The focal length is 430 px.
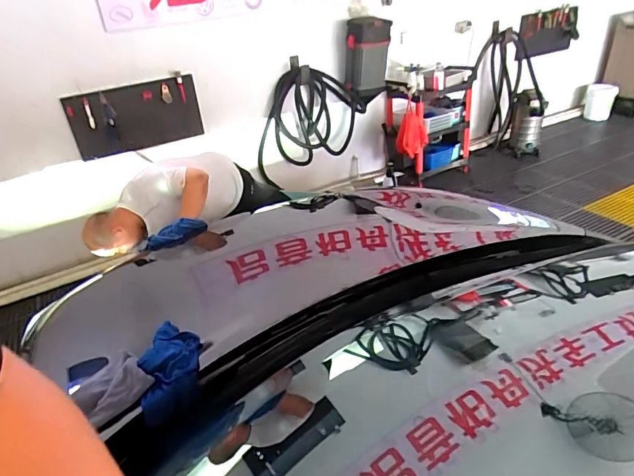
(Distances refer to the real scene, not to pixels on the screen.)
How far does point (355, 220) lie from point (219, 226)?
69.7cm

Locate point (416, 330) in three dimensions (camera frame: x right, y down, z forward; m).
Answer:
(0.302, 0.282, 1.337)

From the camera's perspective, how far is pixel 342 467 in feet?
4.482

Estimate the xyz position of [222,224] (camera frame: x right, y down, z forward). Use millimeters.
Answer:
(-418, -60, 1889)

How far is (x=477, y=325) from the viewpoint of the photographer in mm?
1256

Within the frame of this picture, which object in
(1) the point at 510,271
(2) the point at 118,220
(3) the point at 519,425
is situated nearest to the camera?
(1) the point at 510,271

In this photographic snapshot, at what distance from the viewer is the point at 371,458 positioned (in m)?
1.344

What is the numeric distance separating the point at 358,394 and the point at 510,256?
629mm

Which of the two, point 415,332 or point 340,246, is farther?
point 340,246

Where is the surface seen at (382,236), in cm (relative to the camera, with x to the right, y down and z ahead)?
(33.1, -0.9, 220.8)

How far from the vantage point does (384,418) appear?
1363 mm

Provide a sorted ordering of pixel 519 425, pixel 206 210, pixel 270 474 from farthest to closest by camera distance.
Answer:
pixel 206 210 → pixel 270 474 → pixel 519 425

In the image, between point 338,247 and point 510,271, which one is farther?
point 338,247

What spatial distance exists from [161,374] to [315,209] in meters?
1.252

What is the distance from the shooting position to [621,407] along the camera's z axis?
1.104m

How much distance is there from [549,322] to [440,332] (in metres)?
0.287

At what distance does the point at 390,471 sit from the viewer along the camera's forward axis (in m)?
1.315

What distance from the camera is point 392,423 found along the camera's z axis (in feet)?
4.425

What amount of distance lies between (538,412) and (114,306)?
5.342 feet

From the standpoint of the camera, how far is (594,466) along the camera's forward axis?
111.3 cm

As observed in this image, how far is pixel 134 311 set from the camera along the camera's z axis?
1847mm

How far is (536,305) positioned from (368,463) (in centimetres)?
69.0
